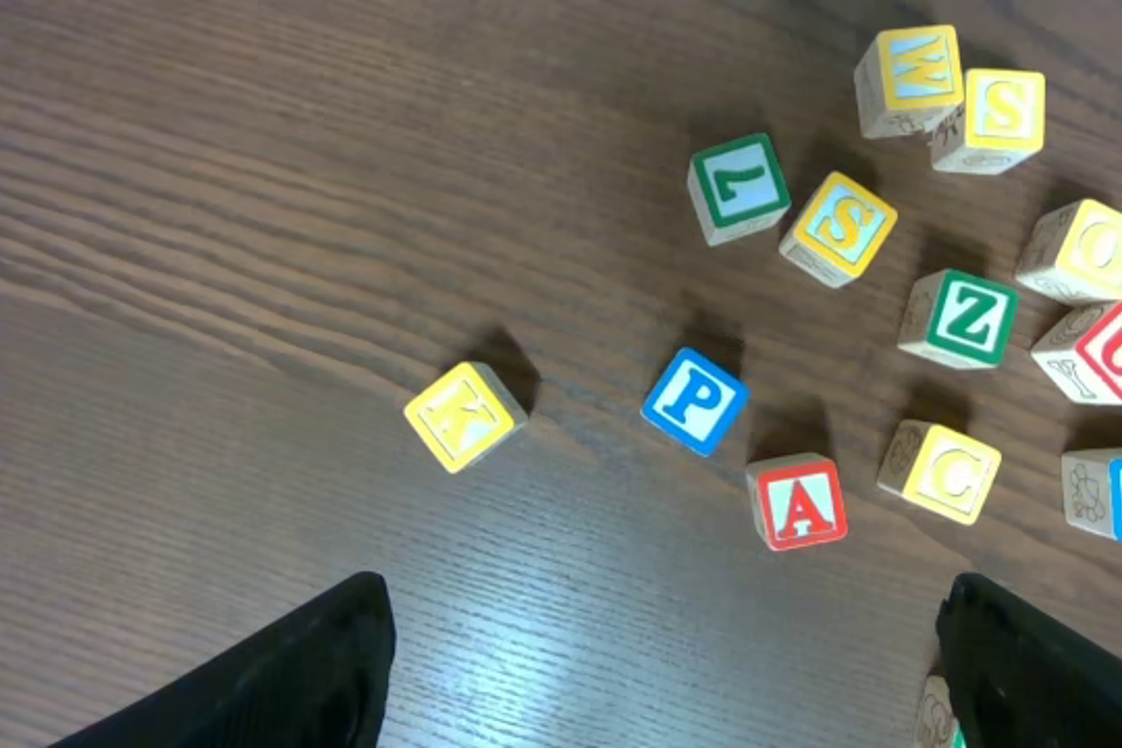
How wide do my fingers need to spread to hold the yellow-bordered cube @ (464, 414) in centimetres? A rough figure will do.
3 centimetres

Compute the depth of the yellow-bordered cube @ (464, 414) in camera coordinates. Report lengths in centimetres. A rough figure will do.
24 centimetres

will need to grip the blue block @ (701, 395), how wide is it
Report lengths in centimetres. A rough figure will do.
3 centimetres

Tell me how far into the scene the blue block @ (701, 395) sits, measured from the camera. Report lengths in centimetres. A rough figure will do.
25 centimetres

